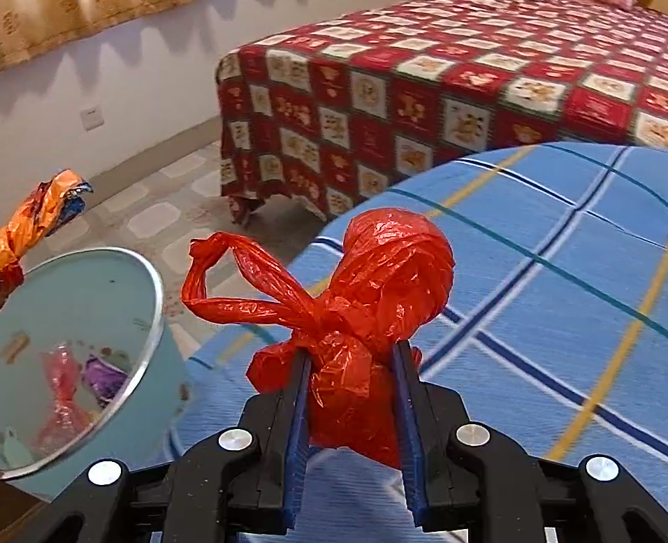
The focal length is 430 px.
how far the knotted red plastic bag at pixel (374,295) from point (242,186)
approximately 112.5 cm

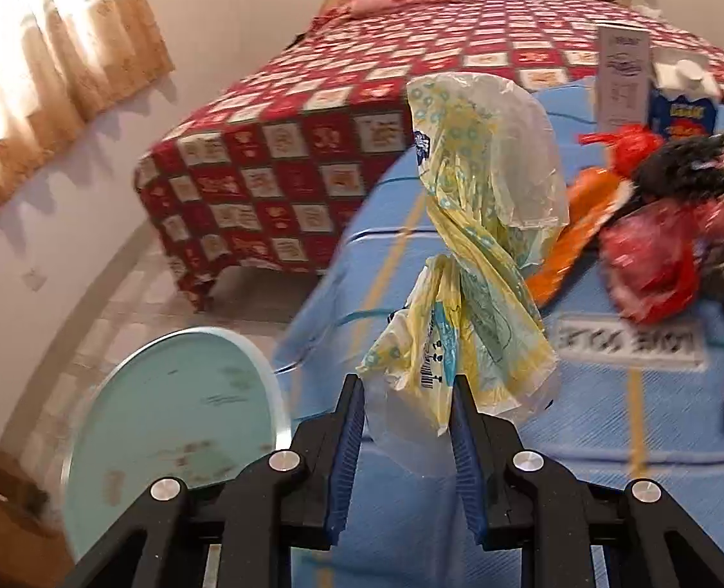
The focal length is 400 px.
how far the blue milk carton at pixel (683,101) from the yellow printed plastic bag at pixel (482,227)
approximately 33.7 cm

